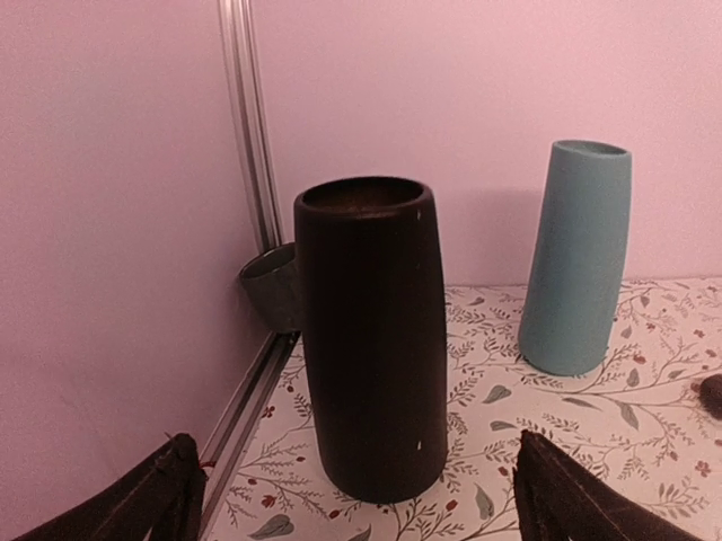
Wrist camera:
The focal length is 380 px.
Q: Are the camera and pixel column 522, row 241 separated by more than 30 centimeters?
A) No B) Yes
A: B) Yes
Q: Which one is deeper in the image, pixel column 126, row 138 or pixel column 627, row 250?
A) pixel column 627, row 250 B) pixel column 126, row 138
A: A) pixel column 627, row 250
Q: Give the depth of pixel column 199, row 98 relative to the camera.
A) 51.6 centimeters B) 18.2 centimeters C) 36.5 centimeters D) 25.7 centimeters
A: C) 36.5 centimeters
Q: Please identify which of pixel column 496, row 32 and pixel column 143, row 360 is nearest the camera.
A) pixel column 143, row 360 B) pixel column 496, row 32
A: A) pixel column 143, row 360
